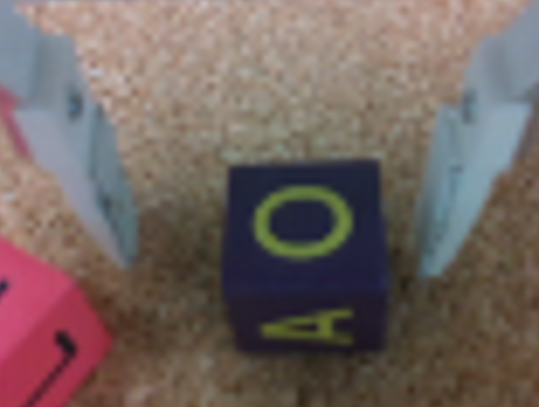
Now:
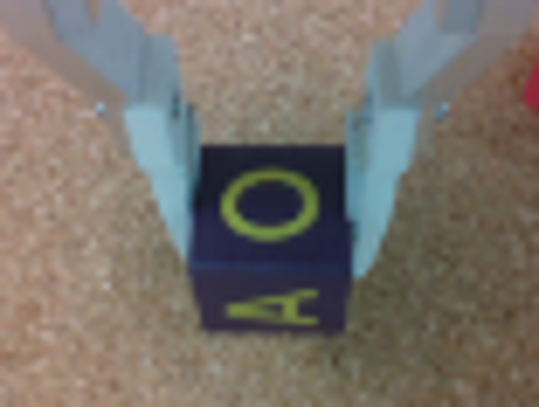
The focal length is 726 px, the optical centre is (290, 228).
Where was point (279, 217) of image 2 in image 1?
moved
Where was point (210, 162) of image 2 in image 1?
moved
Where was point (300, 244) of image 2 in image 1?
moved
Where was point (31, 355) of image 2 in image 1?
out of view
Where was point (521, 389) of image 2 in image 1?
out of view
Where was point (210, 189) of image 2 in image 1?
moved
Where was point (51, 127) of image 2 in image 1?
out of view
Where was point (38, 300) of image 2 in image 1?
out of view
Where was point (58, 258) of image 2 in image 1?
out of view
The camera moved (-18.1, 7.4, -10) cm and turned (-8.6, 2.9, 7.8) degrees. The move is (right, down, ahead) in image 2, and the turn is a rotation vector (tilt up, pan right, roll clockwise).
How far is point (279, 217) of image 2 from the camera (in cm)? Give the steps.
Same point in image 1: it moved, so can't triangulate
Depth by eye ≈ 18.0 cm
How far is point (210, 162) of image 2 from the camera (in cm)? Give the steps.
Same point in image 1: it moved, so can't triangulate
Depth by eye ≈ 18.7 cm
